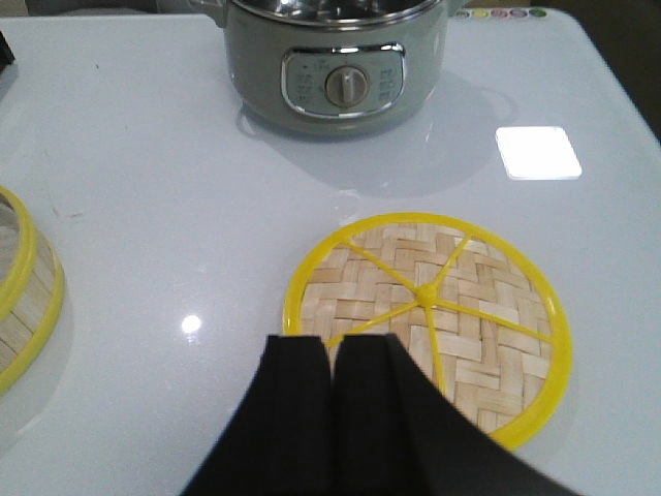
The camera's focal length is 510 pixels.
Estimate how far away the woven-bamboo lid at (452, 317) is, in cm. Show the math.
Actual span ≈ 21.6 cm
Edge pixels: (314, 249), (568, 374)
Span in pixels = sqrt((568 - 314)^2 + (374 - 249)^2) = 283 px
Distance from the camera = focal length * actual span / span in pixels = 510 * 21.6 / 283 = 38.9 cm
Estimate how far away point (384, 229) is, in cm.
45.0
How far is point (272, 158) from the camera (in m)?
0.545
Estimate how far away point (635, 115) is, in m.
0.592
